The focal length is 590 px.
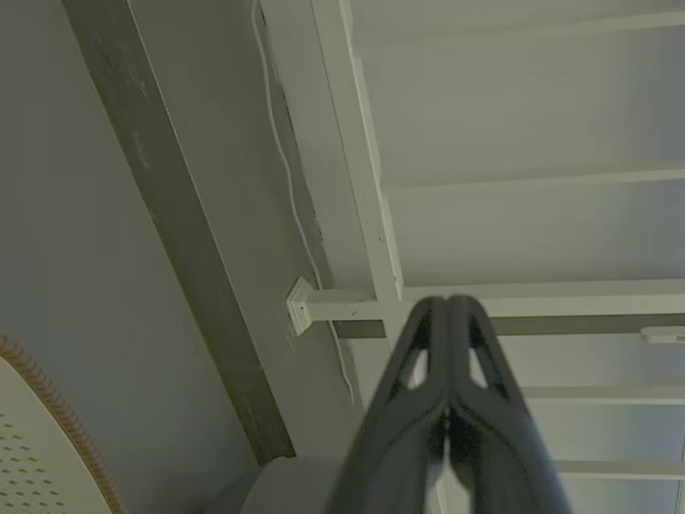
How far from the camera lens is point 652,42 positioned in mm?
853

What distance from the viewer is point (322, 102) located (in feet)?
3.429

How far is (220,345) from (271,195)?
246mm

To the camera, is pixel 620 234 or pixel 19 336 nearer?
pixel 19 336

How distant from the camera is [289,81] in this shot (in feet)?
3.430

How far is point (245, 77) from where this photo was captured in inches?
34.62

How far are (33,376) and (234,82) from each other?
0.537m

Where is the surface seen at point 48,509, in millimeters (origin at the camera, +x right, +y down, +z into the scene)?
(-243, 210, 500)

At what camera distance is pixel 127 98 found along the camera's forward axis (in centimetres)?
70.2

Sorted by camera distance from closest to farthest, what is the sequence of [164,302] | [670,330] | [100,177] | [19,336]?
[19,336] → [100,177] → [164,302] → [670,330]

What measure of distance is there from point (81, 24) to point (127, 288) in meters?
0.297

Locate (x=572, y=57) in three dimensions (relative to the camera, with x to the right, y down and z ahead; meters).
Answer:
(0.371, -0.324, 0.904)

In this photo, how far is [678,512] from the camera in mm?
1062

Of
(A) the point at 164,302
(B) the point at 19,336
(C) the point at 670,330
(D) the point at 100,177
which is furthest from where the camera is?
(C) the point at 670,330

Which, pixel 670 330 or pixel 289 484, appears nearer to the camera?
pixel 289 484

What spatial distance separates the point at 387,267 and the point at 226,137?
295 mm

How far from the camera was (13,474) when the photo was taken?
489mm

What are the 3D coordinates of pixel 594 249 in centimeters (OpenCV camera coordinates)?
(47.9, -1.6, 105.3)

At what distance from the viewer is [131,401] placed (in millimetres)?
723

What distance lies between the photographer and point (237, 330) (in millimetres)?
847

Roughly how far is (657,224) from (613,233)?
0.079m

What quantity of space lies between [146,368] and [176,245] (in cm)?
16.2
